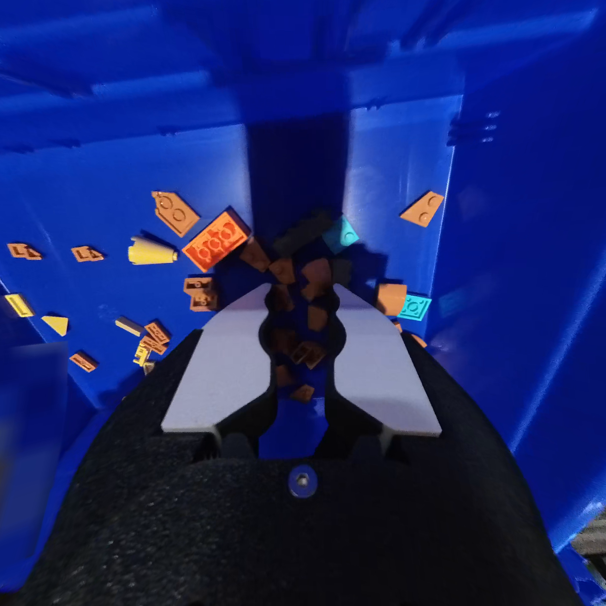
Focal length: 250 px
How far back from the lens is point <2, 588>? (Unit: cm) Close to 13.2 centimetres.
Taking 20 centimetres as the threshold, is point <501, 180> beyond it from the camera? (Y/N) N
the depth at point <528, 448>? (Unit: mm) It's about 98 millimetres away.
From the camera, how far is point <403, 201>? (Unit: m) About 0.129 metres from the camera.
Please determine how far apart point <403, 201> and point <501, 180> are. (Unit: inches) Best guess: 1.7 inches.
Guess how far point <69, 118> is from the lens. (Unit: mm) It's 87 millimetres away.
